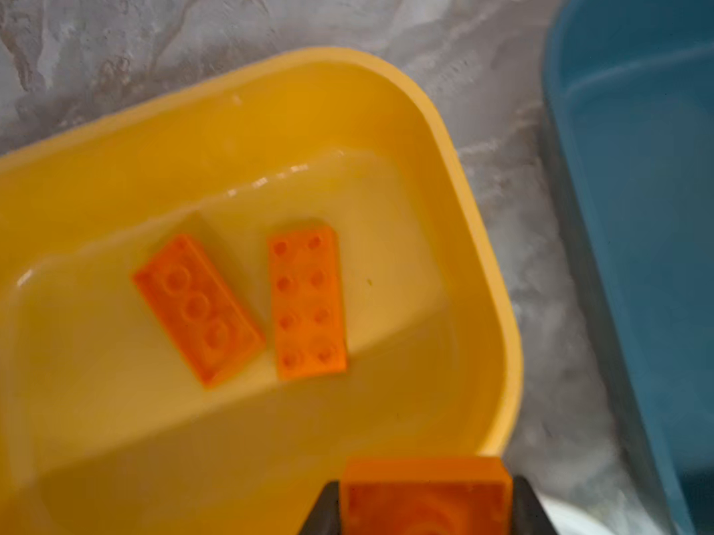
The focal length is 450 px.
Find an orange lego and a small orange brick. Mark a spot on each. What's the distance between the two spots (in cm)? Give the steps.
Orange lego: at (203, 315), depth ≈ 20.7 cm
Small orange brick: at (300, 251), depth ≈ 21.1 cm
Offset in the image plane ≈ 5.2 cm
Depth offset = 21.1 − 20.7 = 0.4 cm
Total distance = √(offset in the image plane² + depth offset²) = √(5.2² + 0.4²) = 5.2 cm
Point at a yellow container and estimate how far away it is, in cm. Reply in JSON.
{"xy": [42, 491], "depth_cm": 20.7}
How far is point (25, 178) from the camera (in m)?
0.18
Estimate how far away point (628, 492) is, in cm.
20.3
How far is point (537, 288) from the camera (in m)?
0.22
